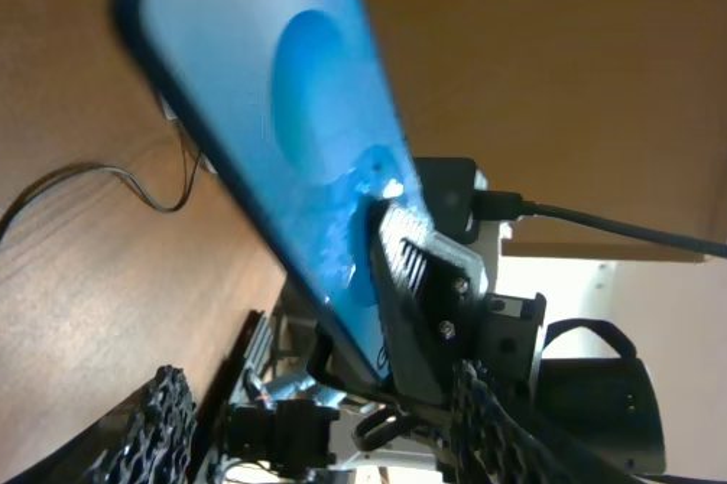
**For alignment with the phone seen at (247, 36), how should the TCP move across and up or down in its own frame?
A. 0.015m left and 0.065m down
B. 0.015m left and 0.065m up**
B

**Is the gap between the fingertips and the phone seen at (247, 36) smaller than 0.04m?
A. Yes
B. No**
B

